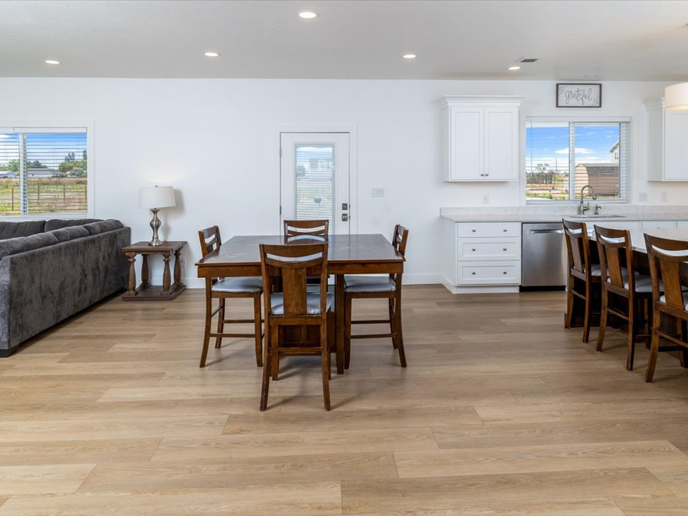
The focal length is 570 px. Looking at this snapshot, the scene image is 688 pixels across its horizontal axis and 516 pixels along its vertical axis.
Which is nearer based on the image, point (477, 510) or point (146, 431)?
point (477, 510)

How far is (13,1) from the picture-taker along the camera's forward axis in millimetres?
3862

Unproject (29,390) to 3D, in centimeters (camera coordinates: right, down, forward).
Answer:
(-186, 78, 338)

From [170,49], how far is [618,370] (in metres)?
4.50

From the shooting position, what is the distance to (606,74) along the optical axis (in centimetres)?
629

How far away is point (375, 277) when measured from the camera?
3.81m

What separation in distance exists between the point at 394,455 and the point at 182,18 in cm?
347

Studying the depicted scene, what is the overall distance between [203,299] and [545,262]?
3788 mm

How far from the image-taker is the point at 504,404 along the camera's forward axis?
3056mm

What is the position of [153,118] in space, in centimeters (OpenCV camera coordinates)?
(-219, -161, 656)

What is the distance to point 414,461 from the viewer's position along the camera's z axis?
2419 millimetres

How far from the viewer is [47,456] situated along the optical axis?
253 cm

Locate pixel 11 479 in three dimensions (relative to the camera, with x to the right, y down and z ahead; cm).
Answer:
(-135, 90, 233)

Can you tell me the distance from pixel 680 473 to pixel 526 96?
5.14 m

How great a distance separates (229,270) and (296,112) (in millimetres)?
3755

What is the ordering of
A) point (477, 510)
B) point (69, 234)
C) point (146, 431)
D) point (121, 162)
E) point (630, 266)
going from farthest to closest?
point (121, 162) → point (69, 234) → point (630, 266) → point (146, 431) → point (477, 510)

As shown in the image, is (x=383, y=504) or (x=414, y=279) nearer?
(x=383, y=504)

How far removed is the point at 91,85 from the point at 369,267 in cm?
482

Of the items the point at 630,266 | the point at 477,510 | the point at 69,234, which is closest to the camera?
the point at 477,510

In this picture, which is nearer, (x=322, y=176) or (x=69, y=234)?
(x=69, y=234)

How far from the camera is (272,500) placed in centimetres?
214

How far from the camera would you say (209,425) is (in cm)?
284

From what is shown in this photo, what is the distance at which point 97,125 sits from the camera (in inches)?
257
